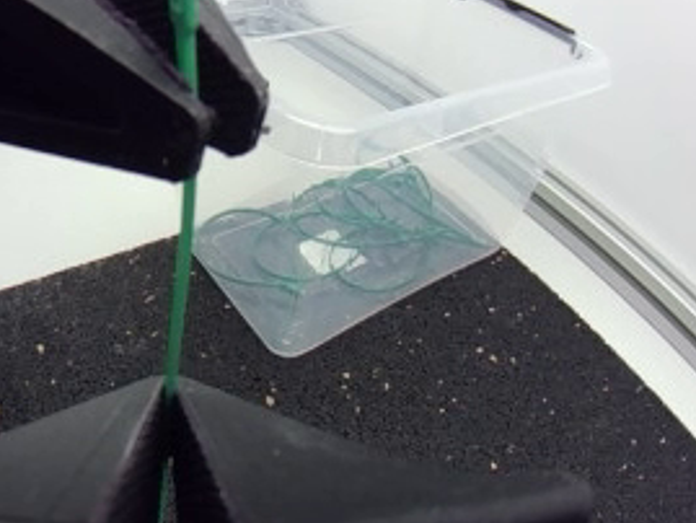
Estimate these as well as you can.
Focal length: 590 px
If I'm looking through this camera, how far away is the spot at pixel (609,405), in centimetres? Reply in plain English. Close to 38.3 cm.
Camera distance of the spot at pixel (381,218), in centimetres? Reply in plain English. Maybe 36.4 cm.
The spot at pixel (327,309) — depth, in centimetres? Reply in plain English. The camera is 37.1 cm from the spot at pixel (327,309).
